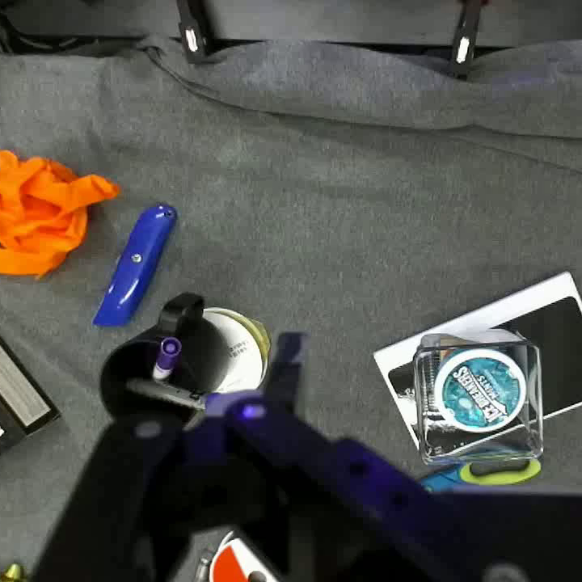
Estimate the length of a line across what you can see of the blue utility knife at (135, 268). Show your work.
True size ≈ 13.4 cm
Endpoints: (111, 327), (162, 205)
Apparent size = √((162 - 111)² + (327 - 205)²) = 132 px
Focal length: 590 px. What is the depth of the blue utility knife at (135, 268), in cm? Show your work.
Depth = focal length × true size / apparent size = 590 × 13.4 / 132 = 59.9 cm
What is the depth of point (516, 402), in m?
0.505
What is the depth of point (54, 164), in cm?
52.9
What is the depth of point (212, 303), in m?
0.585
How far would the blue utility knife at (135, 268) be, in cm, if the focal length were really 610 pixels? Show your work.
Depth = focal length × true size / apparent size = 610 × 13.4 / 132 = 61.9 cm
